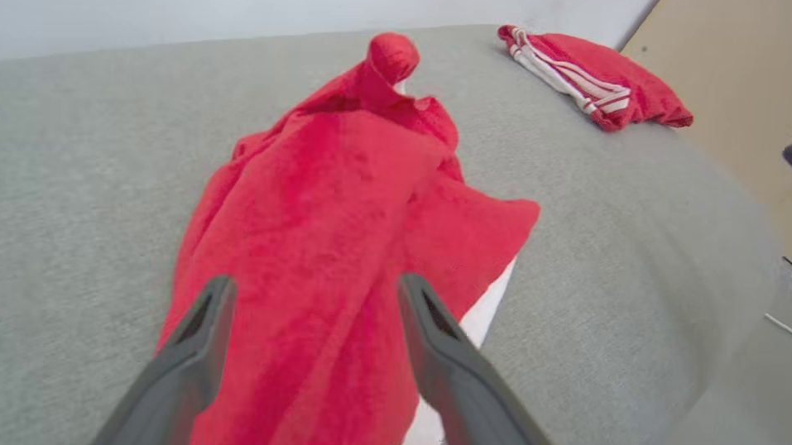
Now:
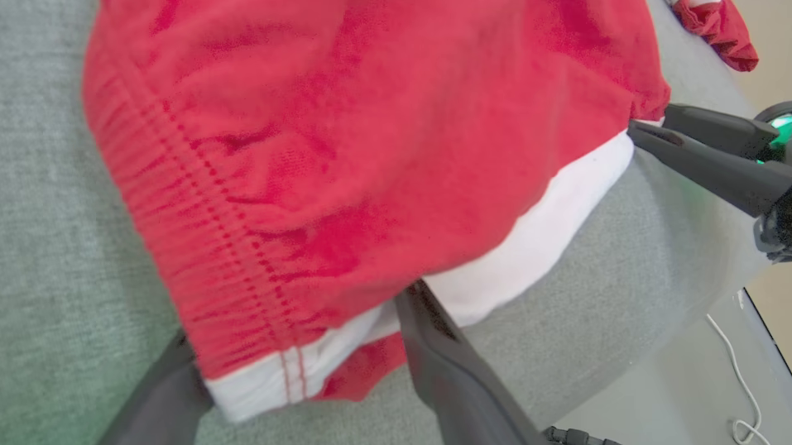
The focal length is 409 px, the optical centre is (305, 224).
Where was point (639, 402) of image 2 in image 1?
[723, 434]
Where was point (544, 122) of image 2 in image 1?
hidden
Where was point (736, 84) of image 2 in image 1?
[677, 148]
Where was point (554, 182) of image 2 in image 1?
hidden
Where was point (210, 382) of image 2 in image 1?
out of view
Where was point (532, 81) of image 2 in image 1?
hidden
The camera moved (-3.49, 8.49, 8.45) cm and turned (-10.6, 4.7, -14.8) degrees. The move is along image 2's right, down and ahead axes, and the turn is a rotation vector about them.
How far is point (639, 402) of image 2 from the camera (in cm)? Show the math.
Match in image 1: (723, 434)
Lens distortion: too large to triangulate
Estimated depth: about 74.4 cm
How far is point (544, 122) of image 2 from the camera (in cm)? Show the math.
Match in image 1: hidden, so can't triangulate
Estimated depth: about 14.5 cm
